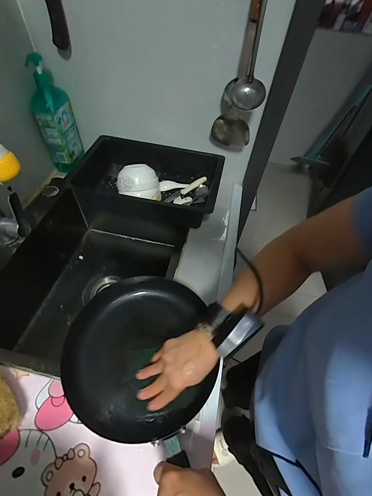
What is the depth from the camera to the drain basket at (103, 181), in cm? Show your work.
Edges: (72, 171), (216, 196)
True span parallel to the image plane ≈ 39.6 cm
Span in the image = √((216 − 72)² + (196 − 171)²) = 146 px
Focal length ≈ 240 px
Distance = focal length × true span / span in the image = 240 × 39.6 / 146 = 65.1 cm
